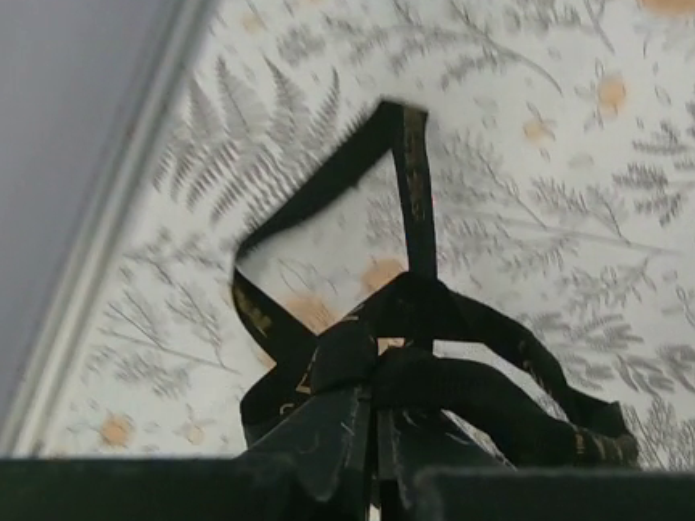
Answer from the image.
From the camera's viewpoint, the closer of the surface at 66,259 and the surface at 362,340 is the surface at 362,340.
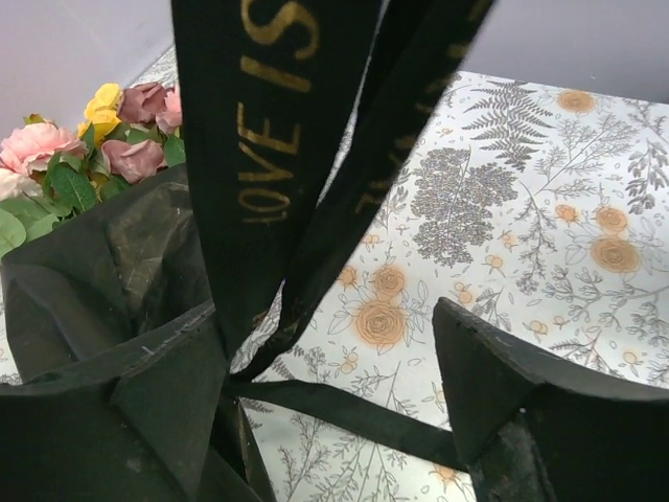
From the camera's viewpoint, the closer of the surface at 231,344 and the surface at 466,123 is the surface at 231,344.
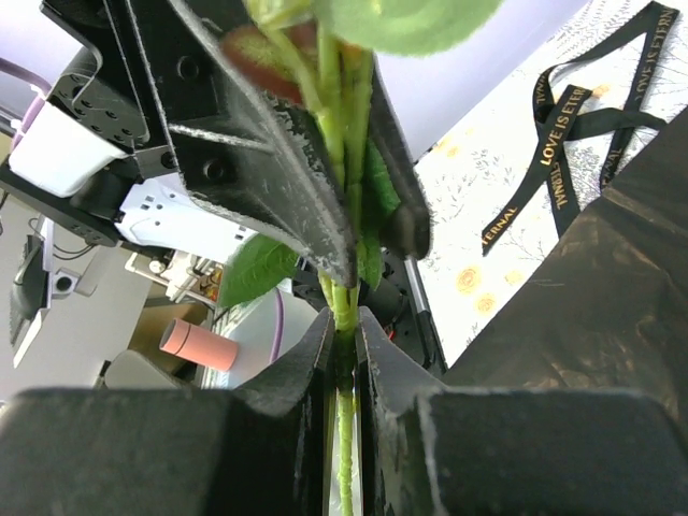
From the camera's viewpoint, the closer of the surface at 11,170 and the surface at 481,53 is the surface at 11,170.
